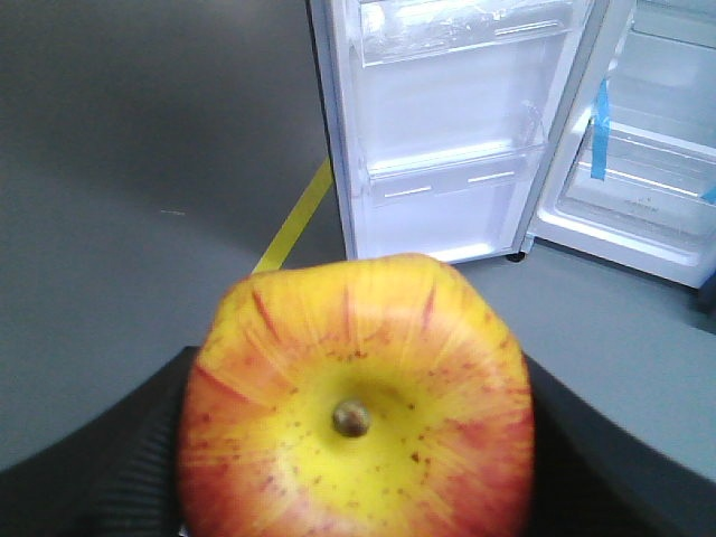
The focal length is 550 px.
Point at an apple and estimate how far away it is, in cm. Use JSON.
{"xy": [359, 399], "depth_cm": 9.8}
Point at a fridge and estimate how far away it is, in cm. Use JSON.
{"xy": [493, 125], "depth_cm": 87.6}
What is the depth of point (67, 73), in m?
1.753
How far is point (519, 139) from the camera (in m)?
0.893
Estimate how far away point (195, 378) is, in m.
0.097
